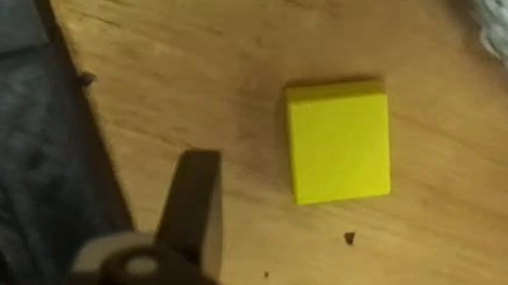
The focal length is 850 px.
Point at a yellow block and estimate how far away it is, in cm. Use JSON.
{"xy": [339, 141], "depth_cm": 23.1}
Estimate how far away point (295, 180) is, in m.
0.234
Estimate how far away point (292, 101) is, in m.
0.226
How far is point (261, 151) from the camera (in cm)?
24.2
